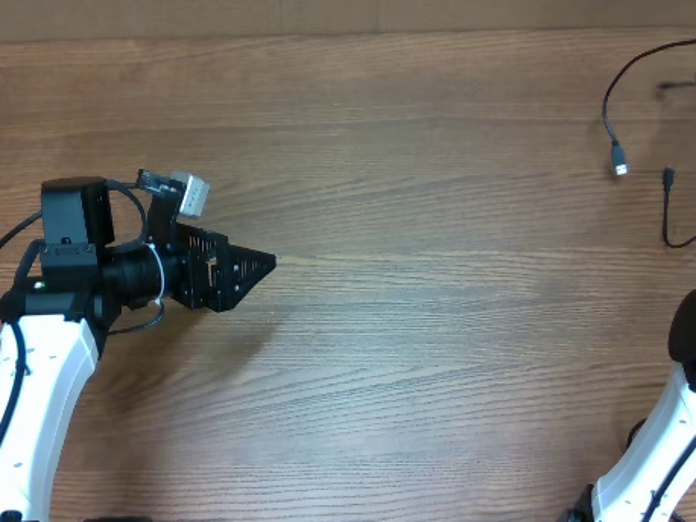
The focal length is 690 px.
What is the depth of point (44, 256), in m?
0.609
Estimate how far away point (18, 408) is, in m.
0.474
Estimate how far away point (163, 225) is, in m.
0.740
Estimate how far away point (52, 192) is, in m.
0.596
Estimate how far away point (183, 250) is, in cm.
66.9
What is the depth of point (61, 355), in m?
0.515
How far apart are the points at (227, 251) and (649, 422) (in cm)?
42.1
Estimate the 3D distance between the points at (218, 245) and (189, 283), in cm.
4.7
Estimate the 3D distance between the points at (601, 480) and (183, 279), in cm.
46.3
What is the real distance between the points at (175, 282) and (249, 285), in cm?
7.4
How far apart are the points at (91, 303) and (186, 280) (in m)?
0.128
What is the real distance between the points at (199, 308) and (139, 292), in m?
0.060
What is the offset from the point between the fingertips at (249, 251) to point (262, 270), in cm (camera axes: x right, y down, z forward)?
1.7, 2.0, -5.1
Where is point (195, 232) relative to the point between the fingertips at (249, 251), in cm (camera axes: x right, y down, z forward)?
-6.2, -2.2, 0.9
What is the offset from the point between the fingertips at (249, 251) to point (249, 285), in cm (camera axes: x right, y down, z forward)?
0.6, 3.6, -6.2
